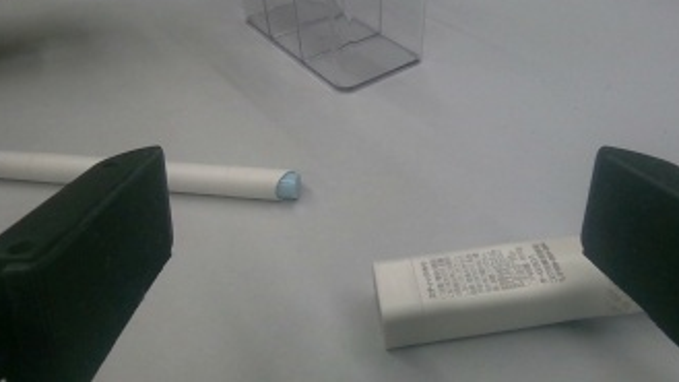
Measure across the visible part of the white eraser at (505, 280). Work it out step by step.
Actual size ≈ 2.4 cm
Edges: (500, 244), (512, 330)
Size in pixels = √((512 - 500)² + (330 - 244)²) = 87 px
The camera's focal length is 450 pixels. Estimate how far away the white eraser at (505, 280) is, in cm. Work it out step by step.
Distance from the camera = focal length × actual size / size in pixels = 450 × 2.4 / 87 = 12.4 cm
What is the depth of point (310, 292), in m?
0.151
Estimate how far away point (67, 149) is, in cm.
21.9
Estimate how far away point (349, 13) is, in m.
0.217
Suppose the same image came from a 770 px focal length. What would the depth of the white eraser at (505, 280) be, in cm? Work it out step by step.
Distance from the camera = focal length × actual size / size in pixels = 770 × 2.4 / 87 = 21.2 cm
